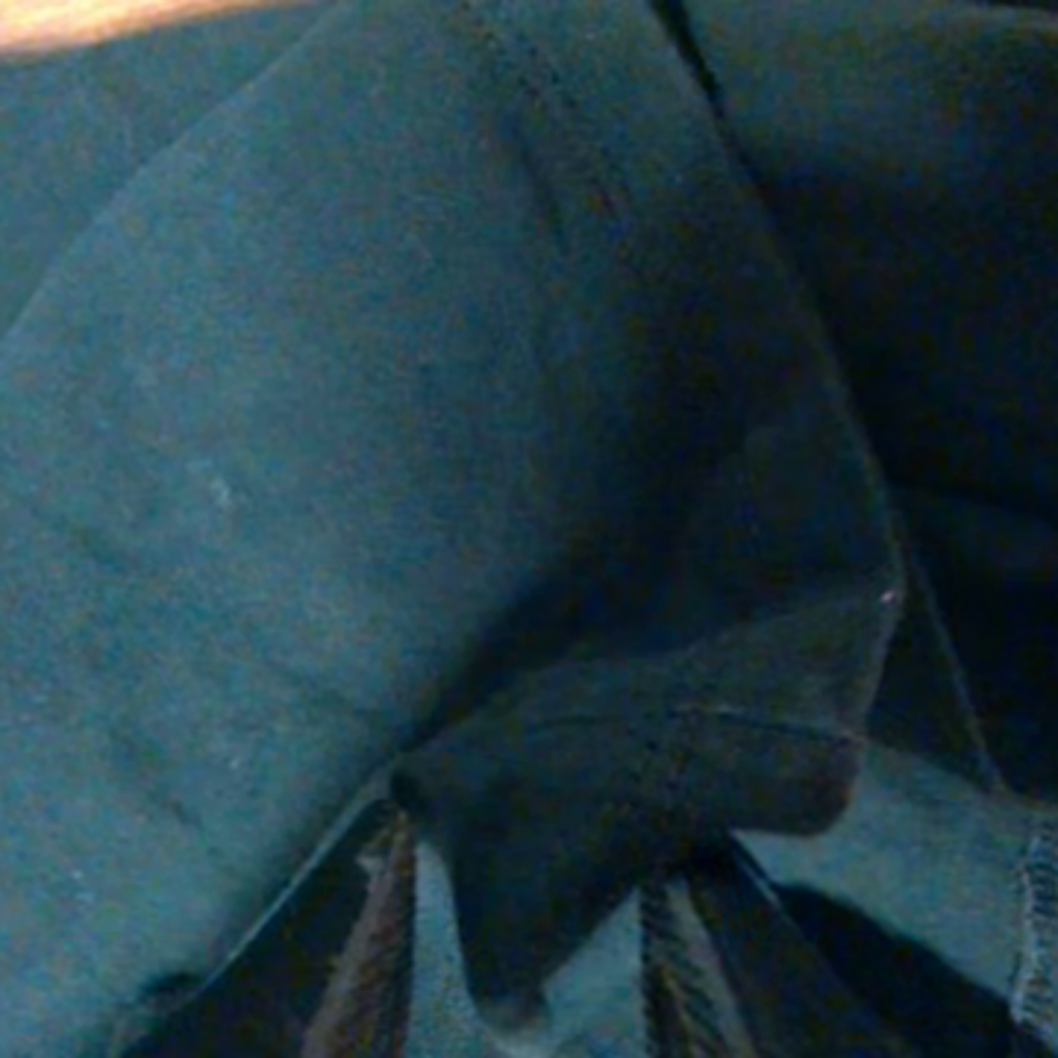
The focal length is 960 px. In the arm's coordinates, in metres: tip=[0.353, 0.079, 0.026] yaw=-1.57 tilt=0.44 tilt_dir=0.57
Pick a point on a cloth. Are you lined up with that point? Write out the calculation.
Cloth: at (263, 383)
Going straight down, the gripper lands at: (578, 786)
Gap right in the picture ≈ -0.042 m
Gap up in the picture ≈ 0.051 m
Picture right, in the arm's axes = (cos(yaw), sin(yaw)) = (cos(-1.57), sin(-1.57)) = (0.001, -1.000)
Picture up, in the arm's axes = (-sin(yaw), cos(yaw)) = (1.000, 0.001)
Move = gap right * picture right + gap up * picture up = -0.042 * (0.001, -1.000) + 0.051 * (1.000, 0.001) = (0.051, 0.042) m
Target = tip + move = (0.353, 0.079) + (0.051, 0.042) = (0.404, 0.121) m
Length of the move = sqrt(0.051^2 + 0.042^2) = 0.066 m
Lined up (within 0.02 m)? 0.066 >= 0.02, so no
